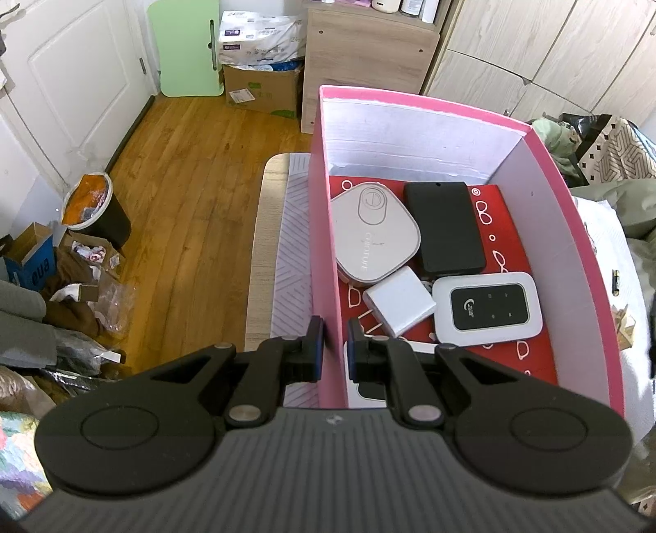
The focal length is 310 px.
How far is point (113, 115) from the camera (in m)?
1.030
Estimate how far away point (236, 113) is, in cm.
131.4
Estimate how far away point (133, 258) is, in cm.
95.8
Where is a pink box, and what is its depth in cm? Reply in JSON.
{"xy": [367, 132], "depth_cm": 24.5}
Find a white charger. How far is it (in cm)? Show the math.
Location: (399, 300)
Opposite edges: (384, 279), (415, 324)
Apparent size = sqrt((415 - 384)^2 + (324 - 279)^2) = 55 px
True size: about 4.2 cm
Depth = focal length * true size / apparent size = 310 * 4.2 / 55 = 23.7 cm
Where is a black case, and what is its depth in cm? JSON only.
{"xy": [443, 210], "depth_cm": 26.0}
